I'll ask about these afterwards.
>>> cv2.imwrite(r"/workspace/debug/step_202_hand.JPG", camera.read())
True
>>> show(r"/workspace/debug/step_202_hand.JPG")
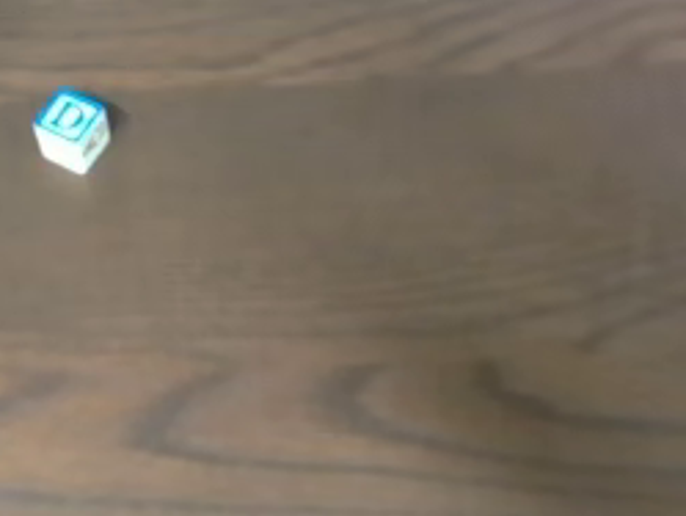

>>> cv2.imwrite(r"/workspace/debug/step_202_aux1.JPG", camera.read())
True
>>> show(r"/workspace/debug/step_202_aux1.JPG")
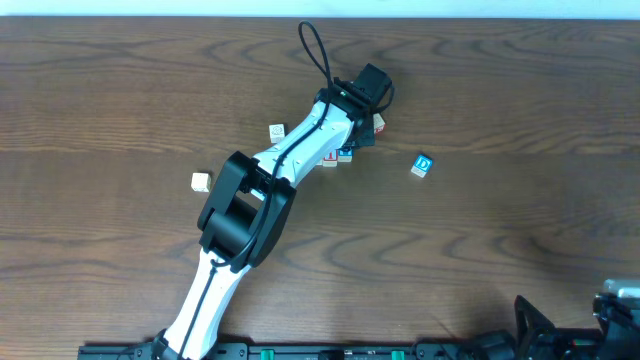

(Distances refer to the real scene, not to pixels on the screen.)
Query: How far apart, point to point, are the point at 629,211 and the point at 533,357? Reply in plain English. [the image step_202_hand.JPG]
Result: Straight line: 10.4cm.
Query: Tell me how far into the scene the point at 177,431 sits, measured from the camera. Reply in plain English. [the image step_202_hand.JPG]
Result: It's 43.3cm away.
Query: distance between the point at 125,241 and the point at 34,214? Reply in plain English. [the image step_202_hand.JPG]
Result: Roughly 5.6cm.
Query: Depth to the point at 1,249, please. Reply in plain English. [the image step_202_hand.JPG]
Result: The point at 1,249 sits about 46.9cm away.
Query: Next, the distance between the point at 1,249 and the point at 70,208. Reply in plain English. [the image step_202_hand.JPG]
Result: That's roughly 4.5cm.
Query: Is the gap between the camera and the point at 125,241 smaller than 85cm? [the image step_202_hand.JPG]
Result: yes
